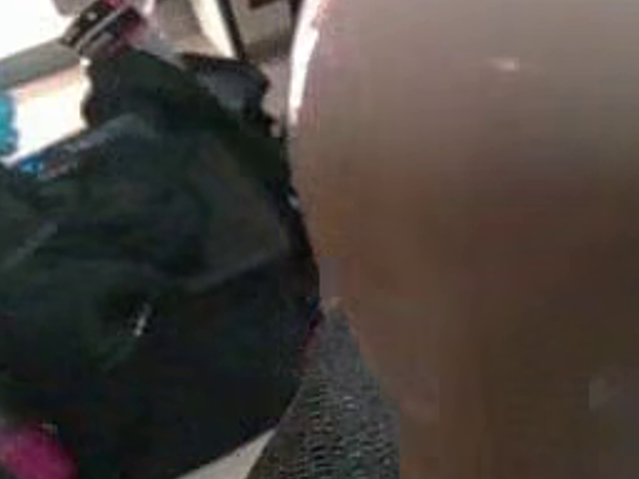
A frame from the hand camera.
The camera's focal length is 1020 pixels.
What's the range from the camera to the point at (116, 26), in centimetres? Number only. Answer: 155.0
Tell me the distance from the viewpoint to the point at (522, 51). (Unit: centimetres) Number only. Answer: 5.3
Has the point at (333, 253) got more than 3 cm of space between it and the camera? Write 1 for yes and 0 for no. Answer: 1
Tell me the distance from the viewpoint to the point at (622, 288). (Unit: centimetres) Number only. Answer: 5.5
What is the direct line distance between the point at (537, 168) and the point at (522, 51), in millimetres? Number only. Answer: 6
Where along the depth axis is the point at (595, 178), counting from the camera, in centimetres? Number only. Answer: 5.3
